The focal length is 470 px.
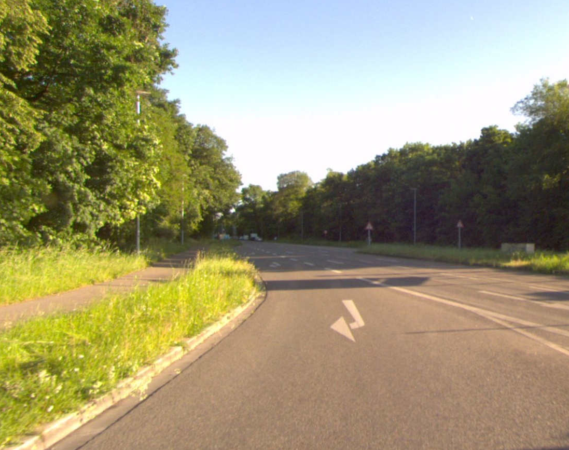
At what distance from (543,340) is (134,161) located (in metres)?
19.3

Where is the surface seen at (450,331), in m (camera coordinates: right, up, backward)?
(2.95, -1.89, -7.89)

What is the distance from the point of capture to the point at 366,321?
957cm

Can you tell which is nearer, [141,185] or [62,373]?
[62,373]

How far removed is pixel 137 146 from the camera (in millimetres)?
22042

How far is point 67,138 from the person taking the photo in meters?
20.8

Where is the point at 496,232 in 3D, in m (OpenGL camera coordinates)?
(22.44, -0.69, -46.15)

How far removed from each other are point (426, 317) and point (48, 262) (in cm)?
1088

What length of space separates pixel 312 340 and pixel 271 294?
6801 mm

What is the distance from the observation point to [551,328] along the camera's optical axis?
7.36 metres

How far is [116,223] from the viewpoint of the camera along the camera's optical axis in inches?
918

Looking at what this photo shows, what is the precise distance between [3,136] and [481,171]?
178 feet

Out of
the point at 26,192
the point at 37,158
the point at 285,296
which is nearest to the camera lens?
the point at 285,296

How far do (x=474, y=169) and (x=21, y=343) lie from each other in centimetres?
6261

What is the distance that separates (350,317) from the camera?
400 inches

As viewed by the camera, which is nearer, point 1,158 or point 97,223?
point 1,158

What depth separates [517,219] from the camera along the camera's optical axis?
44.3m

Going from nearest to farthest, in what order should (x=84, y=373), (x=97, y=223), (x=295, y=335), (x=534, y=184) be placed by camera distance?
(x=84, y=373) < (x=295, y=335) < (x=97, y=223) < (x=534, y=184)

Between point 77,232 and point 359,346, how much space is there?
17244 mm

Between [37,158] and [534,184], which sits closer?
[37,158]

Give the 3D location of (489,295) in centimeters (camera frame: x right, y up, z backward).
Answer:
(560, -192, -1190)

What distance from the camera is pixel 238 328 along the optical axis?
32.5ft

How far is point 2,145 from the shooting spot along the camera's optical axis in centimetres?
1959
